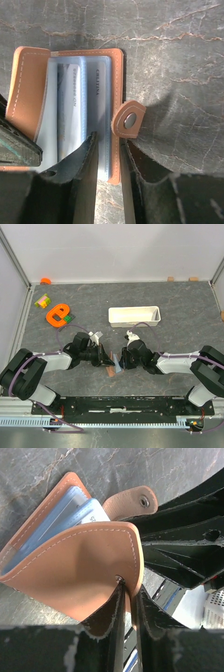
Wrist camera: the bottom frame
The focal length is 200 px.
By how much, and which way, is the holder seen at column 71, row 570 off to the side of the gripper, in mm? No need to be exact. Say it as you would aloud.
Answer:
Left by thirty-four millimetres
